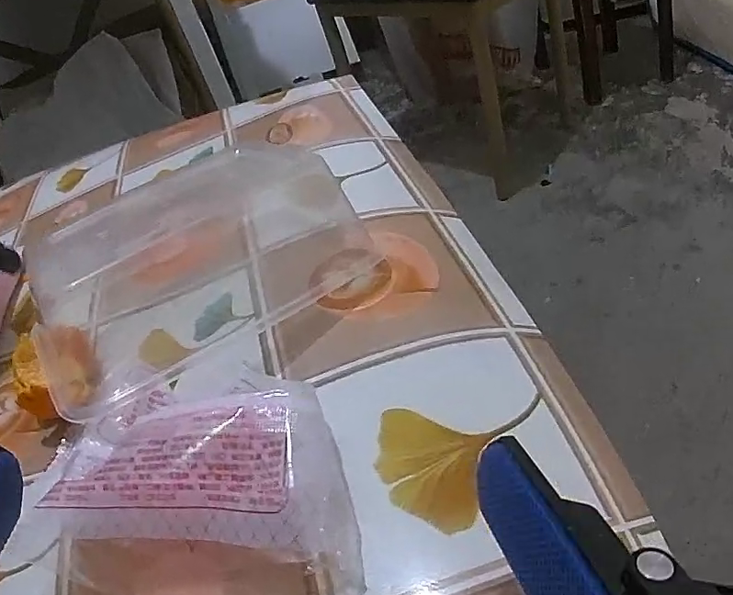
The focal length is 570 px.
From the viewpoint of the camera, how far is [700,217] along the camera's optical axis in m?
0.918

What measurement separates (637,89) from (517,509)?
4.819 ft

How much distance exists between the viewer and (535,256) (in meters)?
0.962

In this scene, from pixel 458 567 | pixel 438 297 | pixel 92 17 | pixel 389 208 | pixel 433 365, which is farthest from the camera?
pixel 92 17

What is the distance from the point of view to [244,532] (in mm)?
155

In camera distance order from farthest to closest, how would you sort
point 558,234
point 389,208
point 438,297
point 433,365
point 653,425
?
point 558,234 > point 653,425 > point 389,208 > point 438,297 > point 433,365

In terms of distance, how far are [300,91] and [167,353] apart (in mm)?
299

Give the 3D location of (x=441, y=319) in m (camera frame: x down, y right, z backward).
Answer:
(0.009, 0.031, -0.233)

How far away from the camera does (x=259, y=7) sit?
1.551 m

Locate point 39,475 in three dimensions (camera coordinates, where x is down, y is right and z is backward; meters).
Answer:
(0.083, -0.145, -0.217)

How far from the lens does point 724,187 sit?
954 mm

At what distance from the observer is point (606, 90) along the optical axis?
1.302 meters

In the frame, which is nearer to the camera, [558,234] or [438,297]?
[438,297]

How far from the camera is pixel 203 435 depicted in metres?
0.171

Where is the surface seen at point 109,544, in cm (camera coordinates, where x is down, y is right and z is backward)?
(9.5, -9.3, -18.3)

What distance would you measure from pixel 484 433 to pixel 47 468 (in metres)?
0.189

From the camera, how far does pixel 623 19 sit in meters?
1.582

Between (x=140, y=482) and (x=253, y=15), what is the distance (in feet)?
5.542

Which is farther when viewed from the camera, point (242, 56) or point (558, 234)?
point (242, 56)

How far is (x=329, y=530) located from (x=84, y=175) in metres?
0.426

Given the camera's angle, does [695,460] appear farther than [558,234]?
No

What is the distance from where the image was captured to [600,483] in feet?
0.573

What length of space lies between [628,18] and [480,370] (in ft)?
6.132
